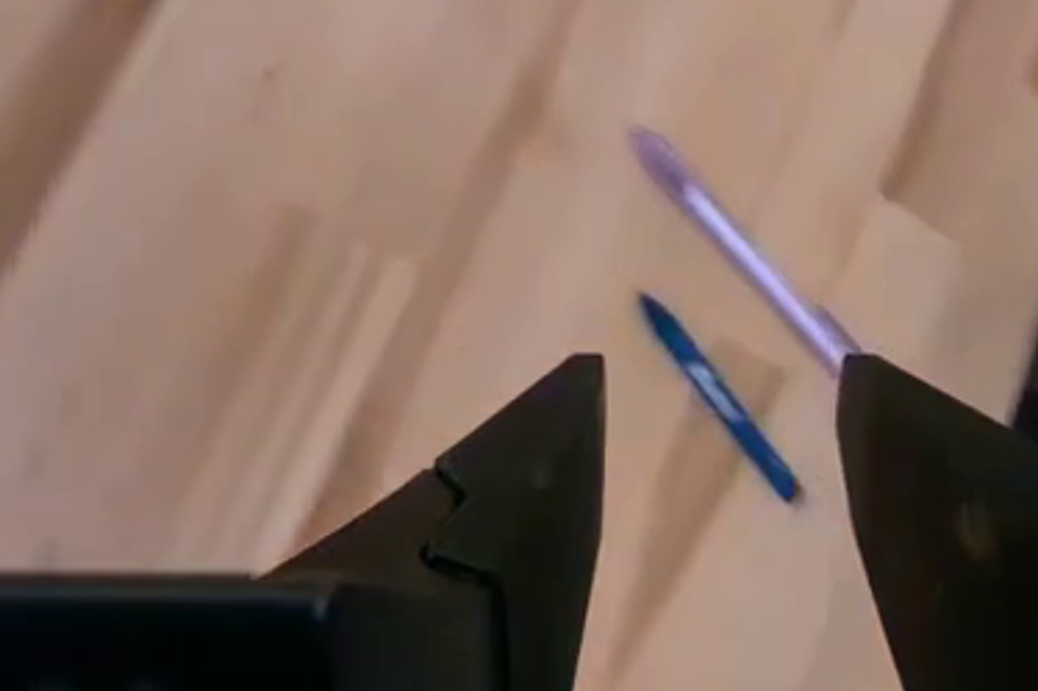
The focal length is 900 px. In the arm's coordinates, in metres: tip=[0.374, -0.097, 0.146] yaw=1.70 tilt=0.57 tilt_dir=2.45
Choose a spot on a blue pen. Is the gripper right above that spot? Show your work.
Blue pen: at (678, 342)
Where the gripper would land: (453, 328)
Offset right in the image ≈ 0.071 m
Offset up in the image ≈ -0.006 m
Image right, in the arm's axes = (cos(yaw), sin(yaw)) = (cos(1.70), sin(1.70)) = (-0.129, 0.992)
Image up, in the arm's axes = (-sin(yaw), cos(yaw)) = (-0.992, -0.129)
Move = offset right × image right + offset up × image up = 0.071 × (-0.129, 0.992) + (-0.006) × (-0.992, -0.129) = (-0.003, 0.071) m
Goal = tip + move = (0.374, -0.097) + (-0.003, 0.071) = (0.371, -0.026) m
Length of the move = √((-0.003)² + 0.071²) = 0.071 m
Lined up (within 0.02 m)? 0.071 ≥ 0.02, so no
